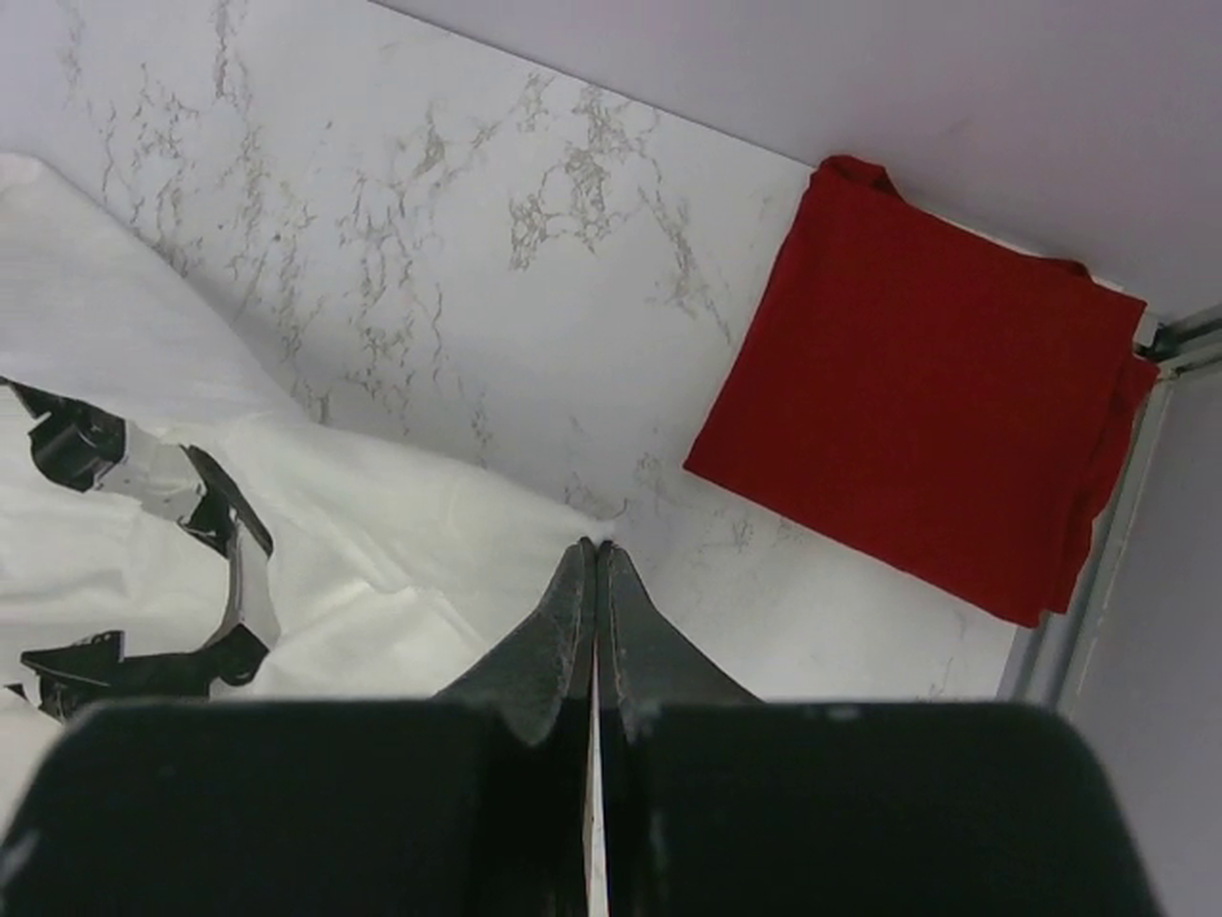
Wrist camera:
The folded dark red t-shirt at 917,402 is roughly 22.6 centimetres across.
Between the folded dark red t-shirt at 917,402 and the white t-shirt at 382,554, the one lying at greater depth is the folded dark red t-shirt.
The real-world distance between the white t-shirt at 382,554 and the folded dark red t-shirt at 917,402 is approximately 30.9 centimetres.
